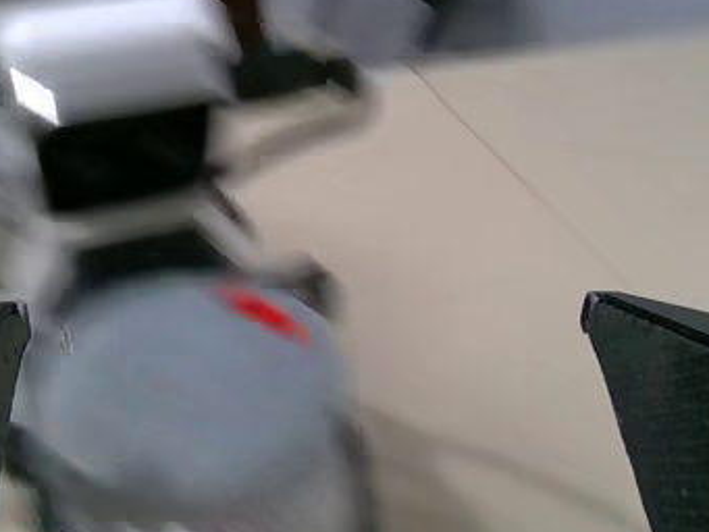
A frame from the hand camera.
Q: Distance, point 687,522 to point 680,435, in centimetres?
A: Estimated: 0.9 cm.
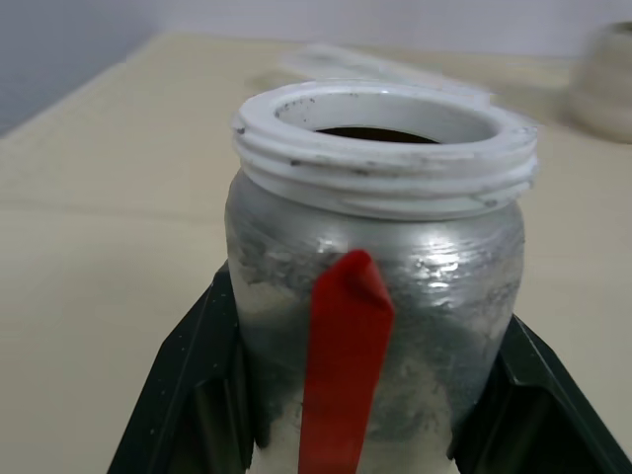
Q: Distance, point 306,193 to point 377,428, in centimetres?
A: Estimated: 3.7 cm.
